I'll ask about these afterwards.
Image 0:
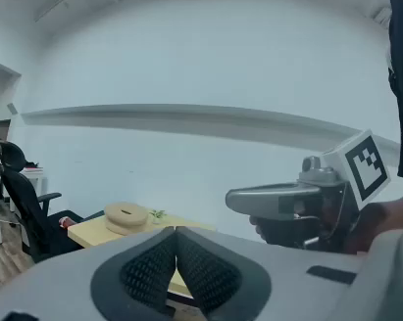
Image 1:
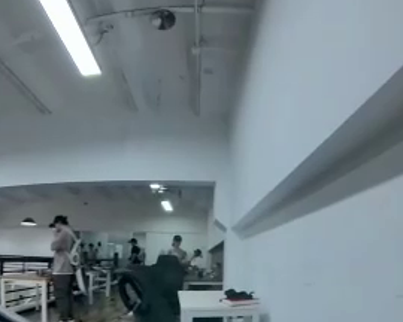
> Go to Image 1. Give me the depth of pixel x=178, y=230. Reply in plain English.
Roughly 3977 millimeters.
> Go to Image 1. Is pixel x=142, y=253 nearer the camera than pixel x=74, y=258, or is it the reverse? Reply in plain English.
Pixel x=74, y=258 is in front.
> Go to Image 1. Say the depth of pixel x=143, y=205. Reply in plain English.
4146 millimeters, roughly.
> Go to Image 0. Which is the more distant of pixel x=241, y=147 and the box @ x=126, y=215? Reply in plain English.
Pixel x=241, y=147 is the farther one.
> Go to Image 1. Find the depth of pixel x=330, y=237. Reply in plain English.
Its depth is about 843 millimeters.
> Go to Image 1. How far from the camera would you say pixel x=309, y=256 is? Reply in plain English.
Estimated at 984 millimeters.
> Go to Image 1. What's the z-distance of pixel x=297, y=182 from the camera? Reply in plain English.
Close to 1075 millimeters.
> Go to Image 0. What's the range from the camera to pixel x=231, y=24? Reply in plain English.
Approximately 925 millimeters.
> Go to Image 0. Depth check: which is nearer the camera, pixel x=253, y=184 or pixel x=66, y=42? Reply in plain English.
Pixel x=253, y=184 is closer.
